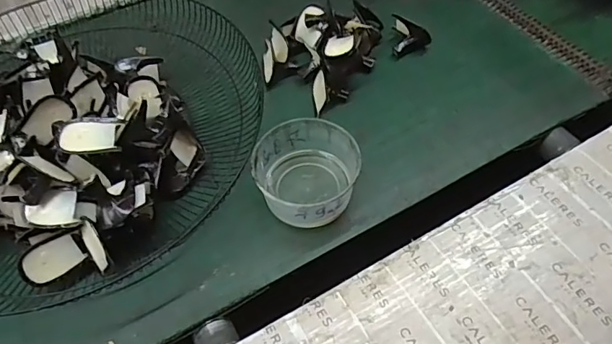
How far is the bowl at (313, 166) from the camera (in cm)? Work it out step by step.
Edge pixels: (250, 169), (361, 169)
Physical size ≈ 12.5 cm
Apparent size = 361 - 250 = 111 px
Focal length ≈ 480 px
Distance from the camera = focal length * physical size / apparent size = 480 * 12.5 / 111 = 54.1 cm
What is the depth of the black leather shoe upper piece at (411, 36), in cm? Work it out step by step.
Edge pixels: (398, 15), (398, 58)
Physical size ≈ 6.3 cm
Apparent size = 58 - 15 = 43 px
Distance from the camera = focal length * physical size / apparent size = 480 * 6.3 / 43 = 70.3 cm
